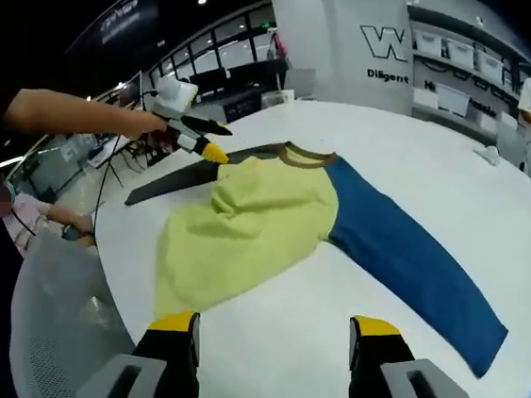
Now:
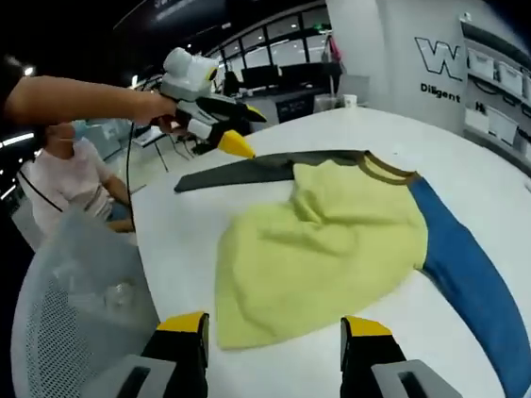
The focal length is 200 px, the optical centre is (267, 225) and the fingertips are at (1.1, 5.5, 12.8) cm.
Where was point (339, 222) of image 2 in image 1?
[250, 209]
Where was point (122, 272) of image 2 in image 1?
[88, 279]
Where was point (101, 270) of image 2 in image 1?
[73, 280]
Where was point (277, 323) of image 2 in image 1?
[198, 297]
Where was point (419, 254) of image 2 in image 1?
[325, 226]
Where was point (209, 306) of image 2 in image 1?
[151, 293]
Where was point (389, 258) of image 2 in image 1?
[294, 234]
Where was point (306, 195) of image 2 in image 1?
[219, 191]
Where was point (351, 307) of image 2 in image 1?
[258, 279]
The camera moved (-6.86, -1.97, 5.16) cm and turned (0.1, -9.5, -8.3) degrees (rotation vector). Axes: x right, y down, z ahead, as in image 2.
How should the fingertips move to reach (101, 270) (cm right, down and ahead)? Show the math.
In image 1: (73, 280)
Lens distortion: too large to triangulate
Estimated depth ≈ 20.4 cm
Right of the camera ≈ -23.6 cm
Down from the camera ≈ 6.3 cm
From the fingertips = (right, down, depth) - fingertips = (-23.6, 6.3, 20.4) - (1.1, 5.5, 12.8) = (-24.7, 0.8, 7.6) cm
Between the fingers? no
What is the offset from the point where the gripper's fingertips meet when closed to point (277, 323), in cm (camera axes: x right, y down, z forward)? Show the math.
In image 1: (198, 297)
Lens distortion: too large to triangulate
Estimated depth ≈ 18.2 cm
Right of the camera ≈ 1.0 cm
Down from the camera ≈ 9.7 cm
From the fingertips = (right, down, depth) - fingertips = (1.0, 9.7, 18.2) - (1.1, 5.5, 12.8) = (-0.1, 4.2, 5.4) cm
Between the fingers? no
